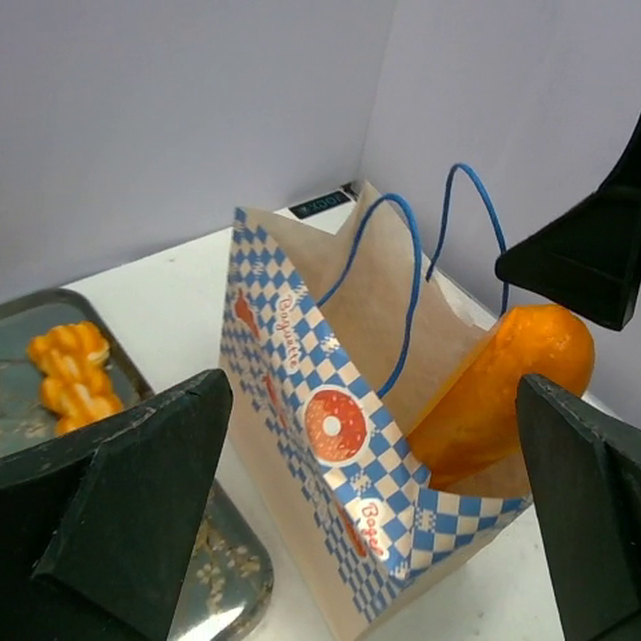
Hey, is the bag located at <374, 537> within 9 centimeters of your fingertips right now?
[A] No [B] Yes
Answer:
A
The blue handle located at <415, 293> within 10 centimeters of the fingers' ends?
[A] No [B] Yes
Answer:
A
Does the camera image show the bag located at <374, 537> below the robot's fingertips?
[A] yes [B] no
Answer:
A
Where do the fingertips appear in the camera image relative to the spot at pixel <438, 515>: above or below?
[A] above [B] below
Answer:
A
